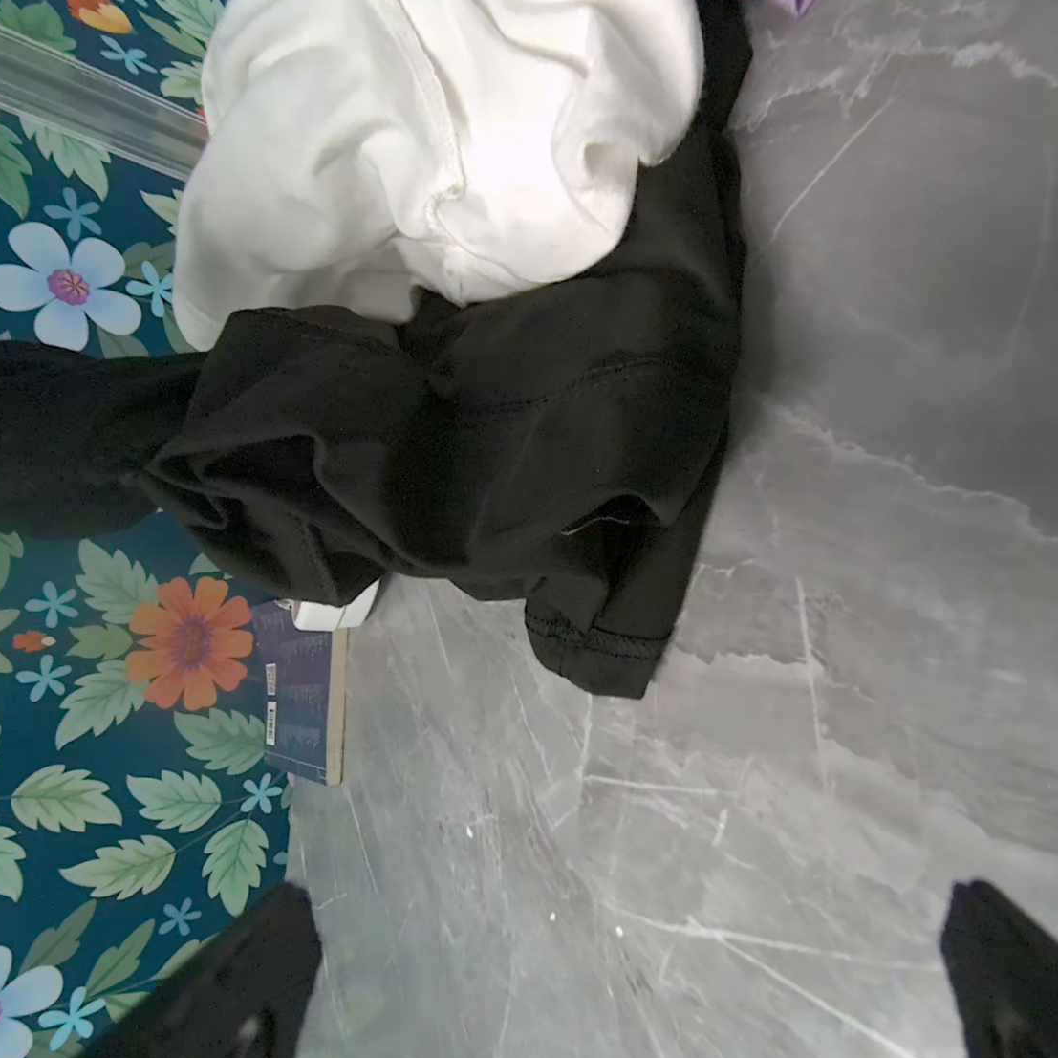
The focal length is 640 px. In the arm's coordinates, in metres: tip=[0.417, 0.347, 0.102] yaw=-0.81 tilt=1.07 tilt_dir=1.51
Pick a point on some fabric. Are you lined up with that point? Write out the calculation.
Fabric: pixel (434, 133)
Where the gripper would land, going straight down: (902, 840)
Gap right in the picture ≈ -0.098 m
Gap up in the picture ≈ 0.206 m
Picture right, in the arm's axes = (cos(yaw), sin(yaw)) = (cos(-0.81), sin(-0.81)) = (0.689, -0.724)
Picture up, in the arm's axes = (-sin(yaw), cos(yaw)) = (0.724, 0.689)
Move = gap right × picture right + gap up × picture up = -0.098 × (0.689, -0.724) + 0.206 × (0.724, 0.689) = (0.082, 0.213) m
Target = tip + move = (0.417, 0.347) + (0.082, 0.213) = (0.499, 0.560) m
Length of the move = √(0.082² + 0.213²) = 0.228 m
Lined up (within 0.02 m)? 0.228 ≥ 0.02, so no
